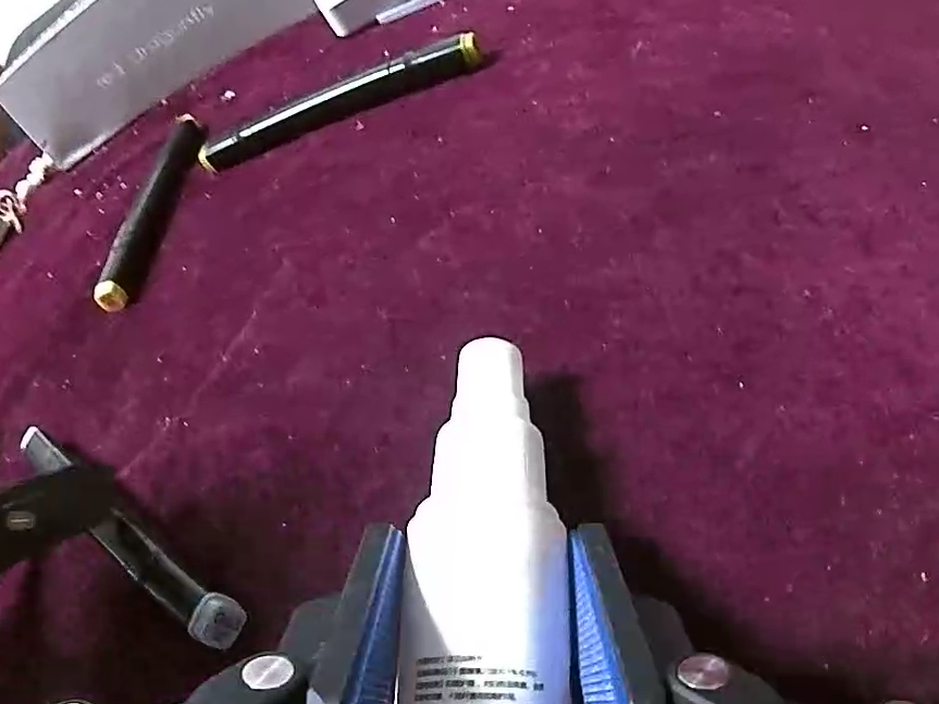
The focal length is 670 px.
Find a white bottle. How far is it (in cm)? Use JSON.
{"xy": [481, 699], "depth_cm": 8.9}
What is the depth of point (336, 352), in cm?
18.8
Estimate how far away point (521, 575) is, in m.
0.10
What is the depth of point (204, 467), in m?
0.19
